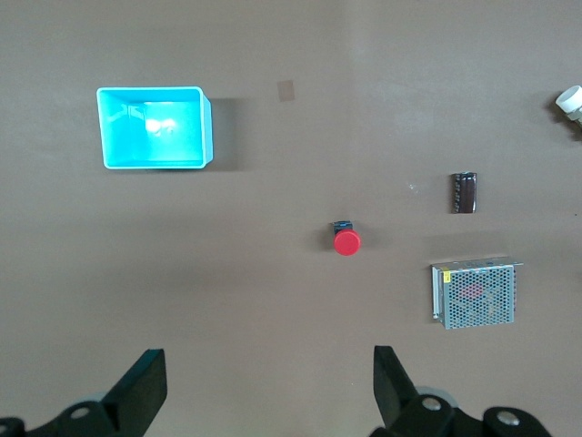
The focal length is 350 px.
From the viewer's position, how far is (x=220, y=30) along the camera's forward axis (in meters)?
0.518

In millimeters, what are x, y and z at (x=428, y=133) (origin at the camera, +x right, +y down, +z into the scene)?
(208, -138, 542)

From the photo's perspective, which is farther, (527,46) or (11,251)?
(11,251)

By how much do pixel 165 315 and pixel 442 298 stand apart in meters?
0.462

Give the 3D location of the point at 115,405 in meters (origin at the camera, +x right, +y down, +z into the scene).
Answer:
(-0.058, 0.059, 0.113)

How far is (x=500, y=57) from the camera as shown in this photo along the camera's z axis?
0.519 meters

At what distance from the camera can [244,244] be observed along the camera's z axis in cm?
58.0

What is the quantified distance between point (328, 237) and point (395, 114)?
0.217 meters

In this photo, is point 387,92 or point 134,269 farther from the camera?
point 134,269

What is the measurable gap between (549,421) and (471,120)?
55.6 cm

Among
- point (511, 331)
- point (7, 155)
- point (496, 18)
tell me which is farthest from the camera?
point (511, 331)

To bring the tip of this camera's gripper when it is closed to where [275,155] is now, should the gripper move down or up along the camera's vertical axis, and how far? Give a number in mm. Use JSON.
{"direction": "up", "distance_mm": 167}

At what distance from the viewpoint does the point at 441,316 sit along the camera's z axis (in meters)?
0.573

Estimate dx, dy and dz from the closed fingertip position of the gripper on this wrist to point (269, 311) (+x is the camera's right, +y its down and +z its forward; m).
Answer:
(-0.031, 0.090, 0.436)

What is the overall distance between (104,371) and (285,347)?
32.9cm

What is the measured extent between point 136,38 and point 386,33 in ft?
1.215

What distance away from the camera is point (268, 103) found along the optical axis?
53.8cm

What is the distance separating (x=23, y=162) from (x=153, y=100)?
23.8 centimetres

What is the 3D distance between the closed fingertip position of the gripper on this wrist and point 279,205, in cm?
41.3

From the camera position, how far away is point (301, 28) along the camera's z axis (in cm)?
51.6

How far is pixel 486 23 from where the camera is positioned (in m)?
0.511

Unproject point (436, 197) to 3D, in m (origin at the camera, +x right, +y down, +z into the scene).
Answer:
(0.227, -0.040, 0.561)

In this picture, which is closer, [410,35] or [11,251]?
[410,35]

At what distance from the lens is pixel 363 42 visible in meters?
0.518

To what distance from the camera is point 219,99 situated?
538 millimetres

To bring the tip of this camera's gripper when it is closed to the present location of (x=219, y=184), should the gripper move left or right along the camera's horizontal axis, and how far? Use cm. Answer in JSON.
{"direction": "left", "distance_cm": 10.8}

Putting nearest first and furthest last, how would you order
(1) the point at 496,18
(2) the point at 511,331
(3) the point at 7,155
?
(1) the point at 496,18 < (3) the point at 7,155 < (2) the point at 511,331
